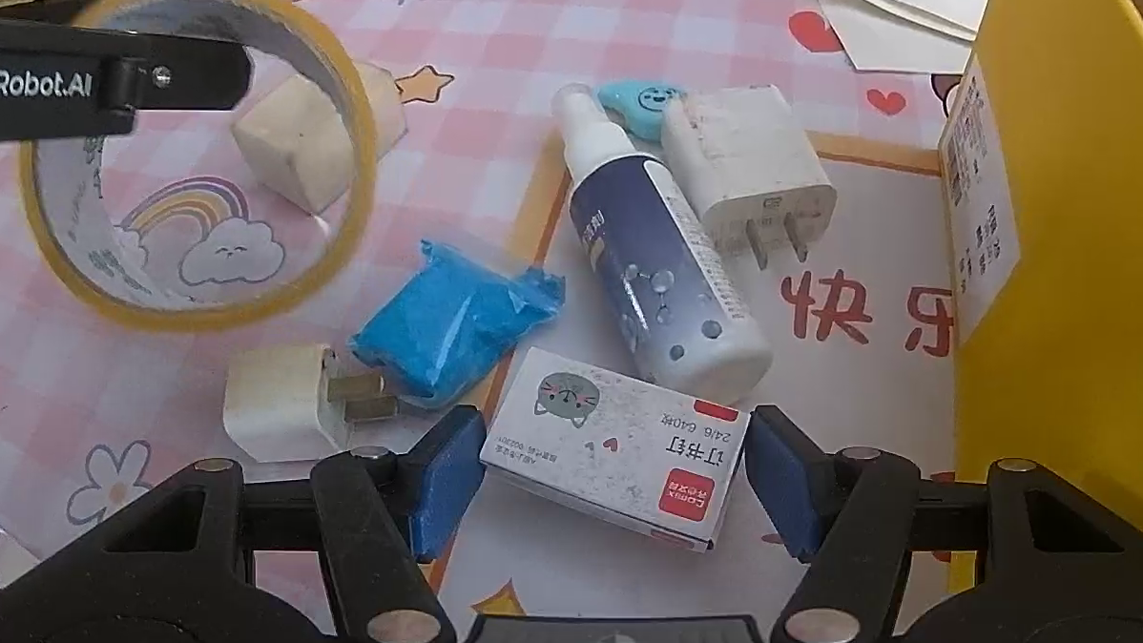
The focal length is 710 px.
physical length of the small white staple box (cm): 4.8
direct distance the white eraser-like block at pixel (x=293, y=139)–the small white staple box at pixel (x=633, y=453) (cm): 16.5
the white eraser-like block at pixel (x=293, y=139) or the small white staple box farther away: white eraser-like block
